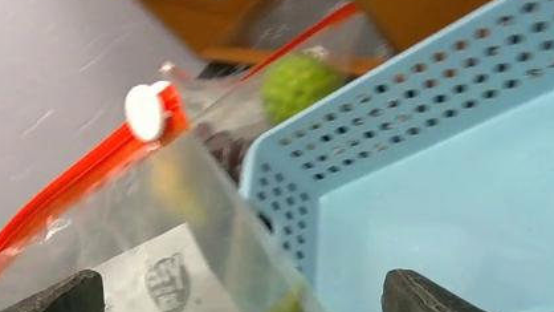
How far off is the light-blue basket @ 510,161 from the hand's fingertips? I estimate 270 millimeters.
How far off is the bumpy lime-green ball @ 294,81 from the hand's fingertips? I estimate 353 millimeters.
